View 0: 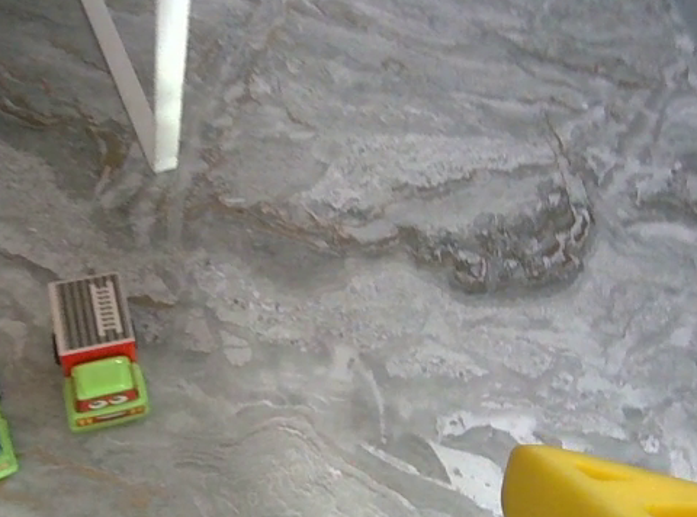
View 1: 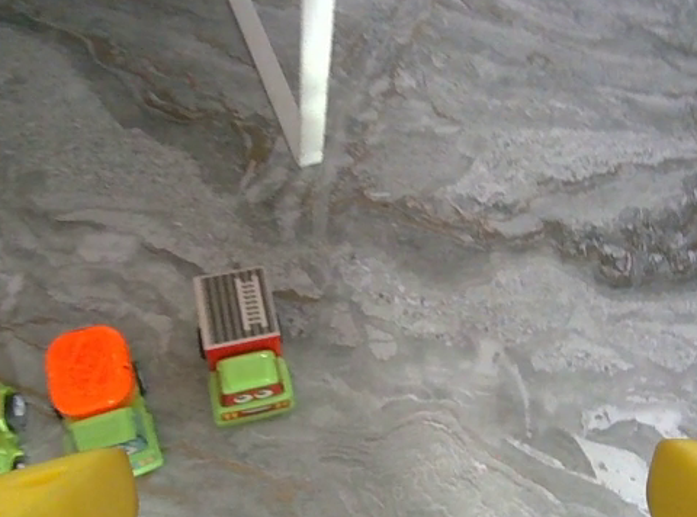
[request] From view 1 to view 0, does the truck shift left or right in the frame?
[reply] left
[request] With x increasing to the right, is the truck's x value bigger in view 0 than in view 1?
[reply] no
